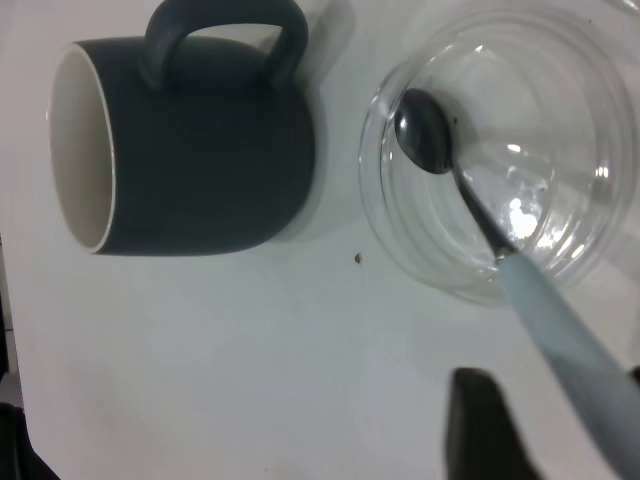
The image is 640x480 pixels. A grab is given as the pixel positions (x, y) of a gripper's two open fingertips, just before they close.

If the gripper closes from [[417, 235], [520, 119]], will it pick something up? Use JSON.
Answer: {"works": false, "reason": "slips"}

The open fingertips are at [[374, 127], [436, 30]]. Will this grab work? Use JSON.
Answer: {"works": false, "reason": "slips"}

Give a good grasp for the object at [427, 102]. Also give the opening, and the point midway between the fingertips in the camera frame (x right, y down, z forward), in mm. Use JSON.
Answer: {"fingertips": [[399, 175], [469, 83]], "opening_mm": 41, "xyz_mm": [39, -38, 203]}

